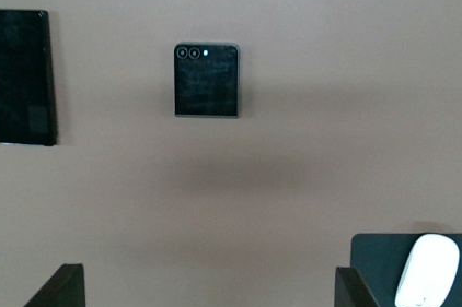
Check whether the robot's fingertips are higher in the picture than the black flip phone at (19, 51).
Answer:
no
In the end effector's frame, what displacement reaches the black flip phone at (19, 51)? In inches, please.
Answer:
9.3 inches left; 4.2 inches up; 12.6 inches forward
